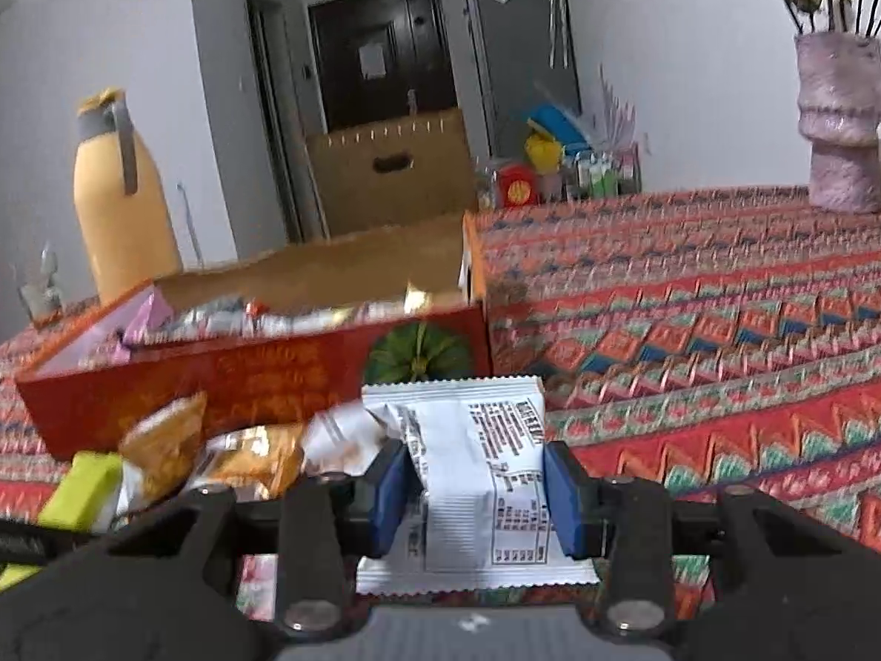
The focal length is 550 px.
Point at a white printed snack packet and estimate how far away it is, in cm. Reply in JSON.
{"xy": [480, 529], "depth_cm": 12.9}
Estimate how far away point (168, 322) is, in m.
0.38
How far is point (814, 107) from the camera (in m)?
0.58
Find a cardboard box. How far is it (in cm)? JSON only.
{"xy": [393, 171], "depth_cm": 131.1}
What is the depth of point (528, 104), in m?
3.03
